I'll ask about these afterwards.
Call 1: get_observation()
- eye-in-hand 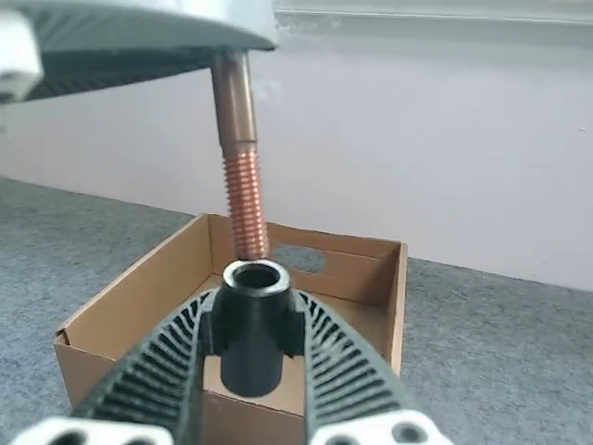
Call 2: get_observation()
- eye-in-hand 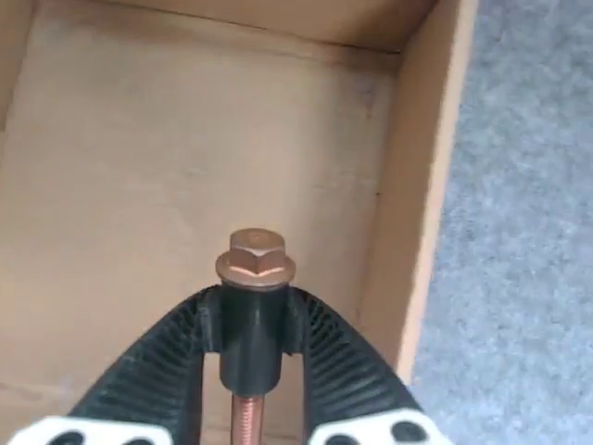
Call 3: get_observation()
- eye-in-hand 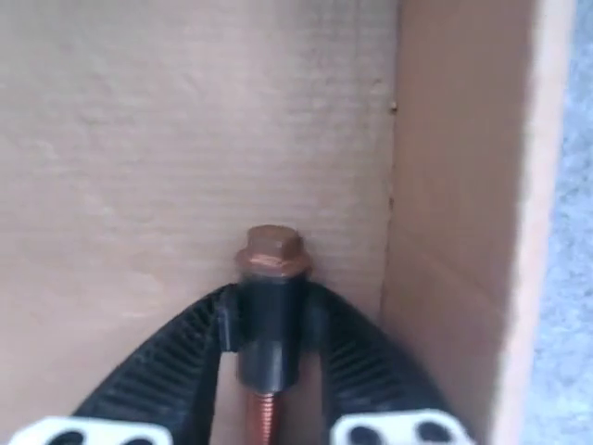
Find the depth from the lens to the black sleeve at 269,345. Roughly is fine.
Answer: 12 cm
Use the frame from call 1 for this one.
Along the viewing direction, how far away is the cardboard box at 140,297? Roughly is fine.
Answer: 33 cm
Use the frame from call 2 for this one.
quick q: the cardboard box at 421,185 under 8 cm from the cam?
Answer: no
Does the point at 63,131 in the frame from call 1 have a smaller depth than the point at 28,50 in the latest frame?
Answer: no
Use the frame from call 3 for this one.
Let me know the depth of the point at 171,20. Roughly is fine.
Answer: 12 cm
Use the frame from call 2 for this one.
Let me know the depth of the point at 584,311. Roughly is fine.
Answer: 19 cm
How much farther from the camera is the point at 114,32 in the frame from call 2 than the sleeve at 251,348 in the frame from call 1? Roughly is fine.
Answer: 9 cm
